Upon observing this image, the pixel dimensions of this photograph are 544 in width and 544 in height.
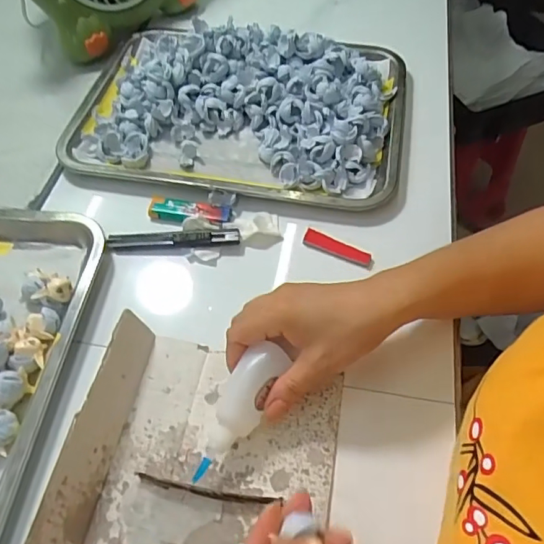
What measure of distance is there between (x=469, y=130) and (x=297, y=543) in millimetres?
808

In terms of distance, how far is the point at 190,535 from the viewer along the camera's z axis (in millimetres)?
325

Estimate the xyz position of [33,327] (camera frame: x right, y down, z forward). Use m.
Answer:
(-0.190, 0.044, 0.395)

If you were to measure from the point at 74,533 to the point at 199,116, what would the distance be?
1.317ft

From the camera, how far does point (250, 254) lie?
460mm

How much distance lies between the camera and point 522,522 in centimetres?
21.9

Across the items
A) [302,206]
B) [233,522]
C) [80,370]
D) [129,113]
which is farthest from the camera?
[129,113]

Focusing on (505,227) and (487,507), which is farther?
(505,227)

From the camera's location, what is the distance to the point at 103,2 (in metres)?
0.604

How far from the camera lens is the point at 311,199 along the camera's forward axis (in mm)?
473

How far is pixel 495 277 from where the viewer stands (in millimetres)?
369

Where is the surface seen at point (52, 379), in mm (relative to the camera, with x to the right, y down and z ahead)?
(-164, 80, 371)

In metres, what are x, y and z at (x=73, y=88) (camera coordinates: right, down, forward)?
(-0.242, -0.224, 0.604)

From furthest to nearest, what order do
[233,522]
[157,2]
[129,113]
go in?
[157,2], [129,113], [233,522]

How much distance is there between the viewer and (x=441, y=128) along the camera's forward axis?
4.461ft

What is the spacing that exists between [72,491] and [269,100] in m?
0.405

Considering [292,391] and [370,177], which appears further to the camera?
[370,177]

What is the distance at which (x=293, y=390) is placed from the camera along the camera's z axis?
347mm

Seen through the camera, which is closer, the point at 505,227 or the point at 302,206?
the point at 505,227

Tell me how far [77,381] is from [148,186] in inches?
7.95

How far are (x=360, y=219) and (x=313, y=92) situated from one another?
15.2cm

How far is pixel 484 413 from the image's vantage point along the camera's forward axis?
0.852ft

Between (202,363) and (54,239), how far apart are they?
19.1cm
